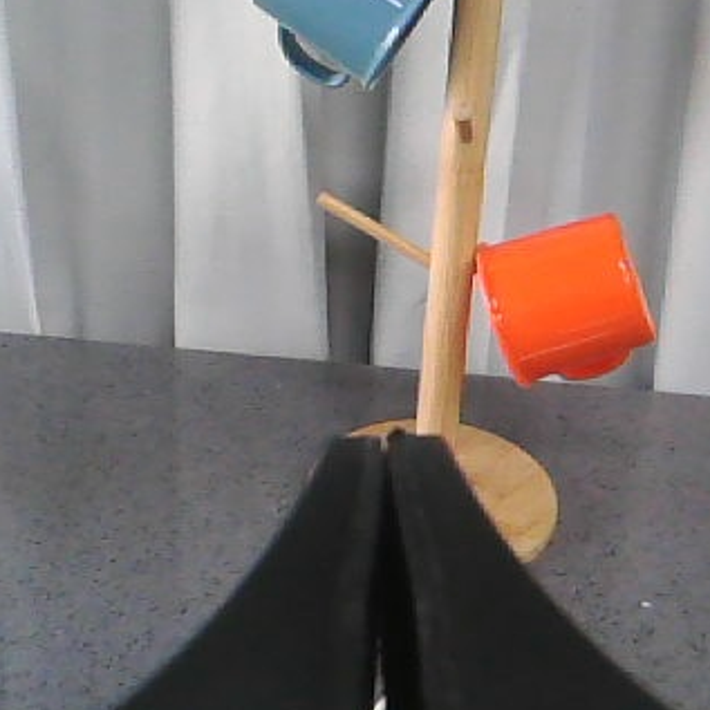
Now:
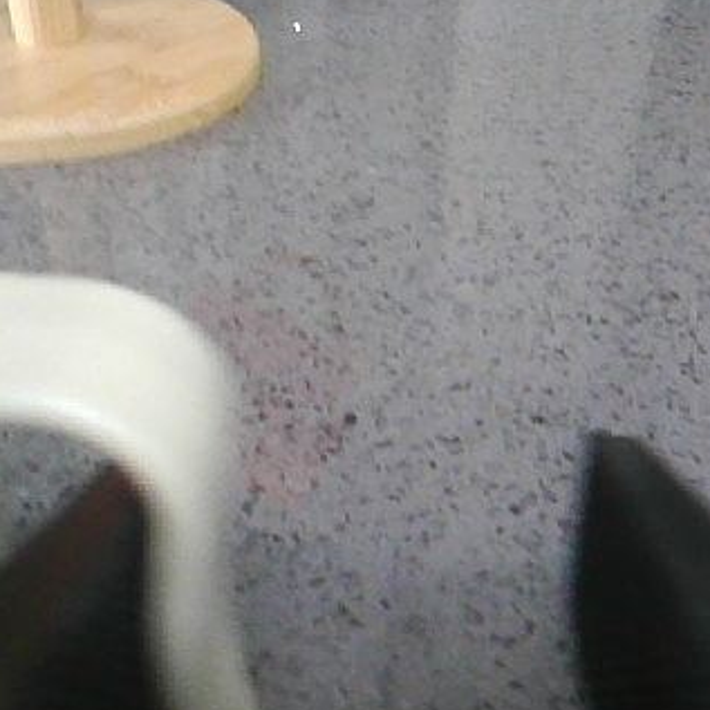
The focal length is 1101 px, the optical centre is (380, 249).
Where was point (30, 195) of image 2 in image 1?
hidden
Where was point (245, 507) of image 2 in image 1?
out of view
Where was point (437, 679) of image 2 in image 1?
out of view
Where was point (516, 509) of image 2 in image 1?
out of view
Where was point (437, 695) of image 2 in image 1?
out of view
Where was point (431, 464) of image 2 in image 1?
out of view
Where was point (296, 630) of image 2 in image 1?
out of view
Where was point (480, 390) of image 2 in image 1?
out of view
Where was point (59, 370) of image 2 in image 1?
out of view
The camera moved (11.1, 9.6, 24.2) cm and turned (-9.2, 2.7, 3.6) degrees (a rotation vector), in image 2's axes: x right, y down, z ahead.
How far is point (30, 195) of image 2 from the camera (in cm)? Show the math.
Same point in image 1: hidden, so can't triangulate
Depth: about 28.9 cm
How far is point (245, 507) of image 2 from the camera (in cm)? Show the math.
Same point in image 1: out of view, so can't triangulate
Depth: about 19.4 cm
